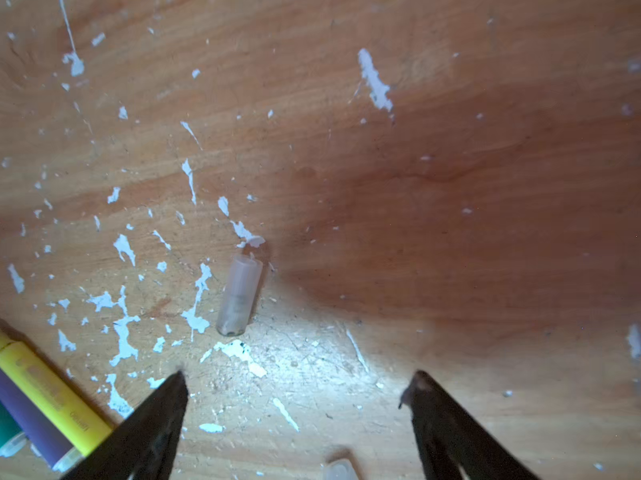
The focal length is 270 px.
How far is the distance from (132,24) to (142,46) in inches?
0.53

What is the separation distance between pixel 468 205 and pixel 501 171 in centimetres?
1.8

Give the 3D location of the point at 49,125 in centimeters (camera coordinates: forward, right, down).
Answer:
(15.3, -17.1, -6.7)

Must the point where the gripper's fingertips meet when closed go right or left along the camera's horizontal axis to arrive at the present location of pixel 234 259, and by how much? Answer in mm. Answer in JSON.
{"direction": "left", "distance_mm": 34}

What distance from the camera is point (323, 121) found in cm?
12.6

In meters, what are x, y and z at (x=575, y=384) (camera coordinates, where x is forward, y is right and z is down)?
(0.119, 0.101, 0.054)

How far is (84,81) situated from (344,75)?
154 millimetres

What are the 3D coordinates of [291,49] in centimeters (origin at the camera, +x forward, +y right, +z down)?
(12.5, -1.4, -8.5)

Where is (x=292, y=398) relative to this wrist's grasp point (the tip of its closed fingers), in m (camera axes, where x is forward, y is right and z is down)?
(0.045, -0.006, 0.029)

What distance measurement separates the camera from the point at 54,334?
0.17 m

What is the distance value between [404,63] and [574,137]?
0.07 metres

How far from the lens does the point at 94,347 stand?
161 millimetres

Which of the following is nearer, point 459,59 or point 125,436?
point 125,436

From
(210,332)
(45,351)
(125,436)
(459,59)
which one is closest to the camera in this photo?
(125,436)

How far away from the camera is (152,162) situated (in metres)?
0.14

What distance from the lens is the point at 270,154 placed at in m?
0.13

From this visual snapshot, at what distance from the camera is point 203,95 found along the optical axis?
0.13 metres

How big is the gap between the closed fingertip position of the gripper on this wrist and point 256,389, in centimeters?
6.1

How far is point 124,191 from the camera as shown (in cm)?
14.8

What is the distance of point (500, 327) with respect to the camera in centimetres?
12.1

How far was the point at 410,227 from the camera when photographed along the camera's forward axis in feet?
0.41

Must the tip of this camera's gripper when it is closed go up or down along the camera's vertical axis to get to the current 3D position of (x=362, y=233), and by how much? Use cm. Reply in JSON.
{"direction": "up", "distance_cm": 5.1}

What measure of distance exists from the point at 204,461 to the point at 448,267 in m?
0.17

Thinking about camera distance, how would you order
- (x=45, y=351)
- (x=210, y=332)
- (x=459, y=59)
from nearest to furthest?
1. (x=459, y=59)
2. (x=210, y=332)
3. (x=45, y=351)

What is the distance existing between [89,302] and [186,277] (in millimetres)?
74

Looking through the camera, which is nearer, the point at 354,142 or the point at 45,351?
the point at 354,142

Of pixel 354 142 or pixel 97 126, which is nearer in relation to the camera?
pixel 354 142
